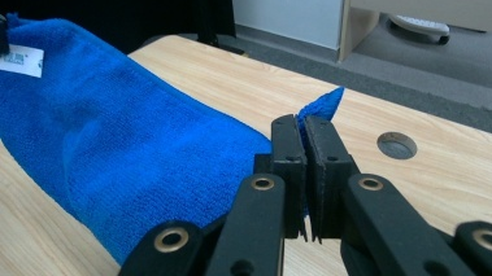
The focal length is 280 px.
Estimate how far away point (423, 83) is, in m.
1.420
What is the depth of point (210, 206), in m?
0.095
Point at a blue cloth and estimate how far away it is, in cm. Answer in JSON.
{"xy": [85, 153], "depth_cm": 16.0}
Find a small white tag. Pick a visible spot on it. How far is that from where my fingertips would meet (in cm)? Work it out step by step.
Where the fingertips would meet: at (297, 136), depth ≈ 11.2 cm
Small white tag: at (21, 61), depth ≈ 19.4 cm
Ahead = object depth - fingertip depth = 19.4 - 11.2 = 8.2 cm
Right of the fingertips ≈ -18.4 cm
Down from the fingertips ≈ -4.7 cm
Total distance = sqrt(ahead^2 + right^2 + down^2) = sqrt(8.2^2 + (-18.4)^2 + (-4.7)^2) = 20.7 cm
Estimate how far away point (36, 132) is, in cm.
18.6
